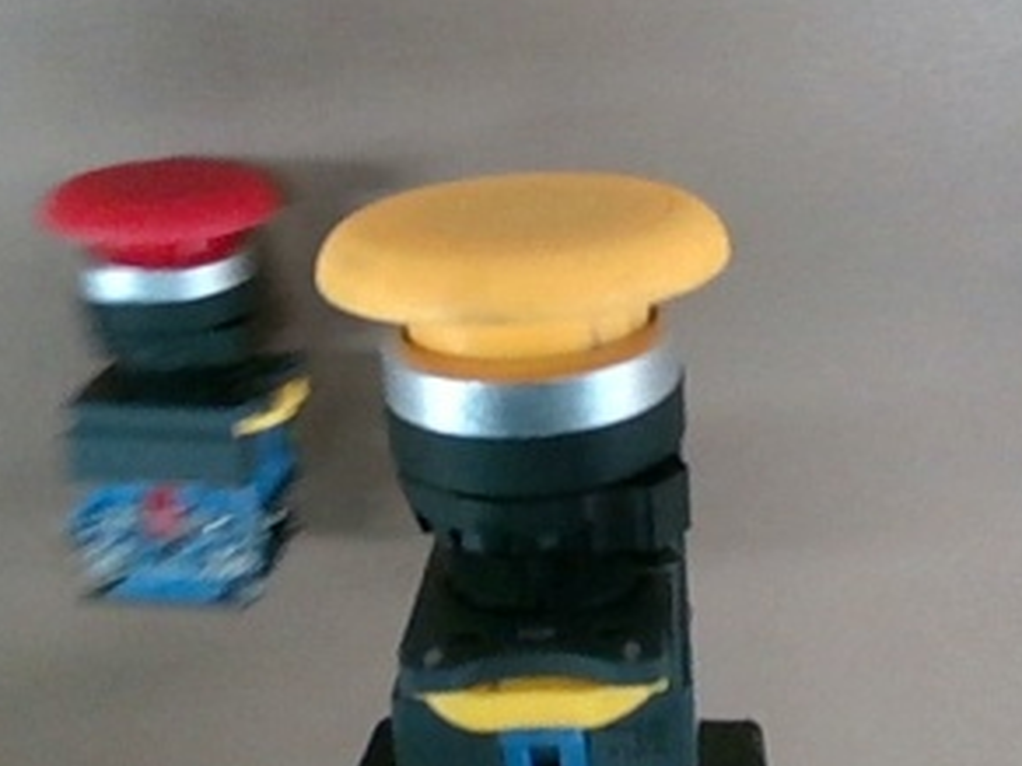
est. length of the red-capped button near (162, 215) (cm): 3.8
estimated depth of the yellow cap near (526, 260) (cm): 12.7
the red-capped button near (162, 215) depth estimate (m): 0.230
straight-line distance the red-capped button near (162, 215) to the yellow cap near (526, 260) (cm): 12.6
